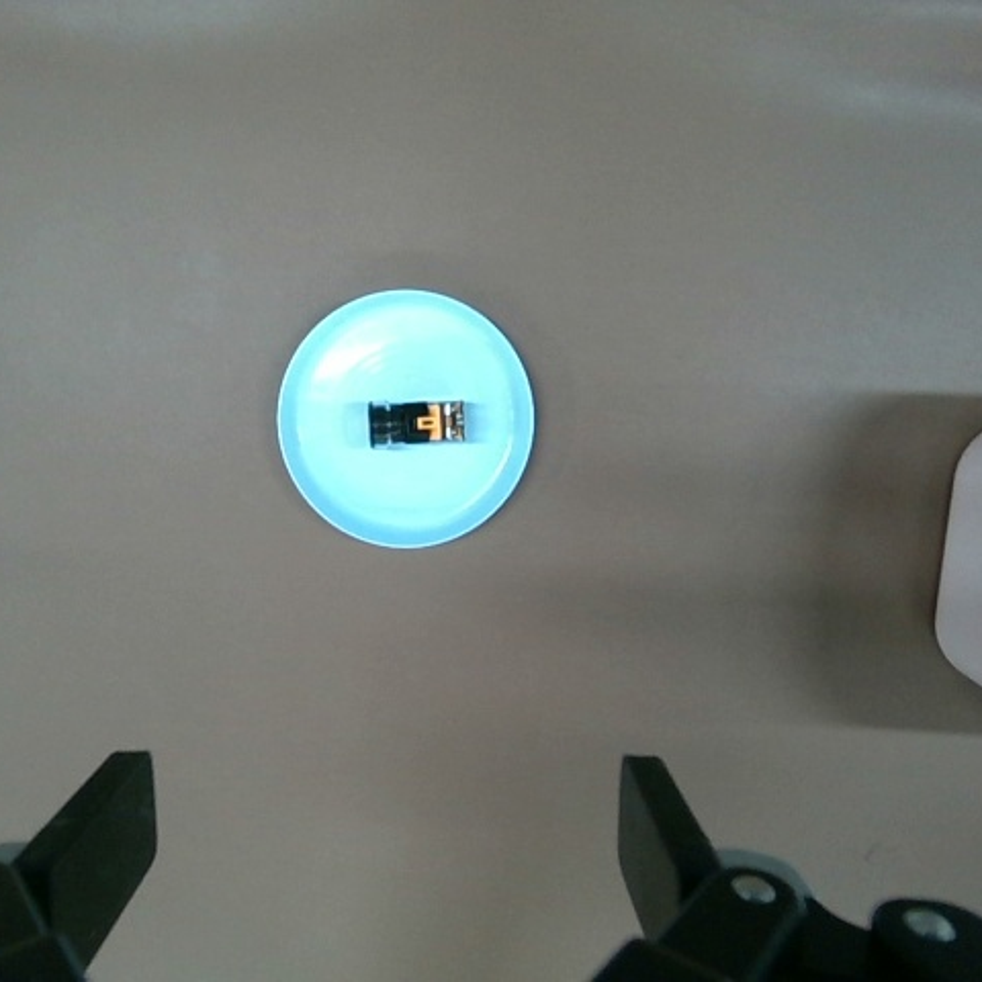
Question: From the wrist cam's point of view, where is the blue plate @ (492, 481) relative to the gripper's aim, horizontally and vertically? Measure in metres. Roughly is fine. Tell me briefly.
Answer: About 0.05 m to the right and 0.04 m up.

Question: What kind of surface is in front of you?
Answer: It is a plain, smooth, greyish-brown surface.

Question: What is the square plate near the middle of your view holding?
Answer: The plate is round, not square; it holds a small black and orange object.

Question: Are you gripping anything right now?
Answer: No, your gripper is open and isn't holding or touching anything.

